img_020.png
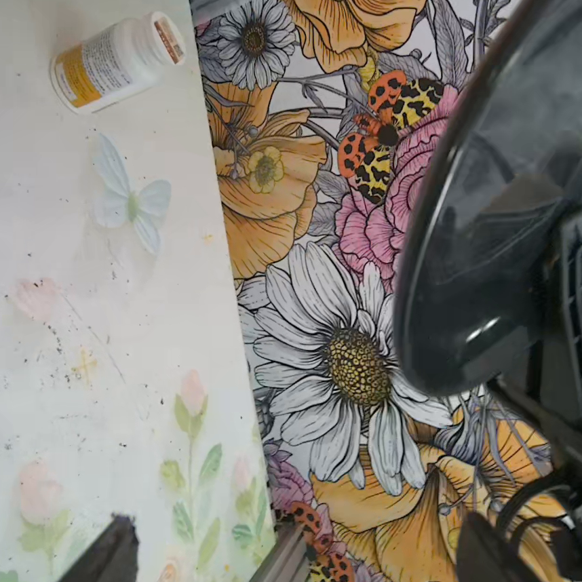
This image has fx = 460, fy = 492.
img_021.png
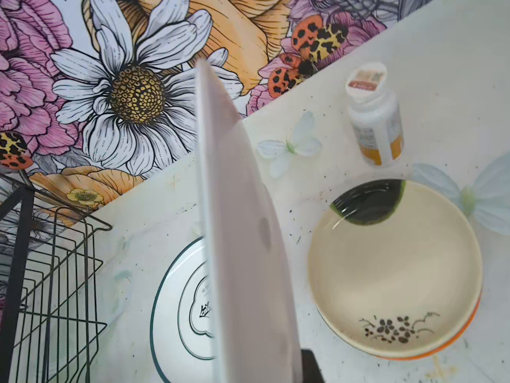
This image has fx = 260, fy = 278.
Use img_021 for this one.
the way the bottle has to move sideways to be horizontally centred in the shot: left.
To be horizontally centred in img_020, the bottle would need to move right.
